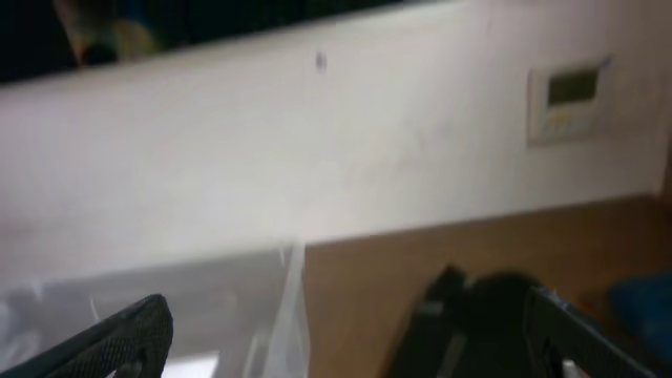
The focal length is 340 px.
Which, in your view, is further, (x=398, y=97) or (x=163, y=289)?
(x=398, y=97)

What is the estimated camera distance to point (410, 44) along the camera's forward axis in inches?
21.62

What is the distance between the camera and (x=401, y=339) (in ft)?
1.347

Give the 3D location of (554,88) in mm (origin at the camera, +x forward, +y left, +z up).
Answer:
(560, -368, 164)

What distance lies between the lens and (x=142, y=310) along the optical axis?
0.271 feet

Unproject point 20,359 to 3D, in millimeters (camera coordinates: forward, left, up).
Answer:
(476, 439, -242)

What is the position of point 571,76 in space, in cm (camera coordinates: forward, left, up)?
(55.2, -39.0, 18.3)

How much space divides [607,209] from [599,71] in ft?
0.783

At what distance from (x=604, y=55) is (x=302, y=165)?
52.6 centimetres

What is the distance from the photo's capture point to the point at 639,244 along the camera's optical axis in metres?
0.497

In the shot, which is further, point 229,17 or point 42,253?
point 42,253

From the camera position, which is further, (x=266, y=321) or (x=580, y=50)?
(x=580, y=50)

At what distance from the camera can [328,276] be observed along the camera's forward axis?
0.563 m

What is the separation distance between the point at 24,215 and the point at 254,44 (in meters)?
0.576

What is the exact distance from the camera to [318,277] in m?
0.565

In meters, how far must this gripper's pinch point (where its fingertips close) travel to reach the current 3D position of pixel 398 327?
0.375

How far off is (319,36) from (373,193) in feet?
0.949

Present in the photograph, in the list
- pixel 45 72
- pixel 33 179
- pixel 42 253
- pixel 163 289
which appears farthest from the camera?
pixel 42 253

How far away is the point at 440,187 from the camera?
62.9cm

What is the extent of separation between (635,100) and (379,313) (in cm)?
55.2

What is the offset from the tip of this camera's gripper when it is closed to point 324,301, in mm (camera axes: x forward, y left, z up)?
(409, 12, -134)

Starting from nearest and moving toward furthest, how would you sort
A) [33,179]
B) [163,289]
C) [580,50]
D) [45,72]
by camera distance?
1. [163,289]
2. [580,50]
3. [45,72]
4. [33,179]

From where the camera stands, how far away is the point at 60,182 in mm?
649

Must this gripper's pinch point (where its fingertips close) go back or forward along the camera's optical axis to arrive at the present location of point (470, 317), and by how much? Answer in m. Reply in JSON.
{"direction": "forward", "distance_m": 0.263}

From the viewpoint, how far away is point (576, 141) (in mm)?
589

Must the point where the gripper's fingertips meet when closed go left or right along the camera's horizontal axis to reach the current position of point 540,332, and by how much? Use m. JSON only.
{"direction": "right", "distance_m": 0.052}

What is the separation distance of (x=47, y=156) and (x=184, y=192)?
0.850 feet
